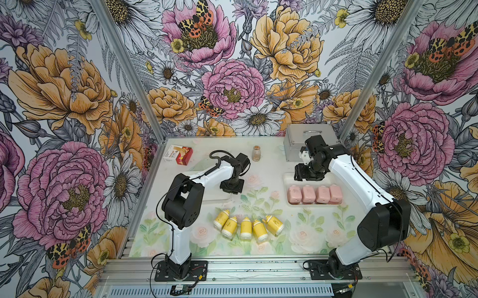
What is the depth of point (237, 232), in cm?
85.1
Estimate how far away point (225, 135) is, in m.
1.271
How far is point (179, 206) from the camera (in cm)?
52.4
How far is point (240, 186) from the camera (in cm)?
85.4
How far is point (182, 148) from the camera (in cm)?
112.2
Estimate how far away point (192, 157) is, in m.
1.140
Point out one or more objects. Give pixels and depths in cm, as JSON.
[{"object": "small clear glass bottle", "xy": [256, 150], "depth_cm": 105.5}, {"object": "aluminium front rail", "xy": [256, 270], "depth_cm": 77.3}]
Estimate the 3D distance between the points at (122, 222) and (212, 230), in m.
0.424
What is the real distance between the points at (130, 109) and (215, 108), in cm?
43.2
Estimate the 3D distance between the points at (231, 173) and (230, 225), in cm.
25.2
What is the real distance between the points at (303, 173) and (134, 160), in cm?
83.4
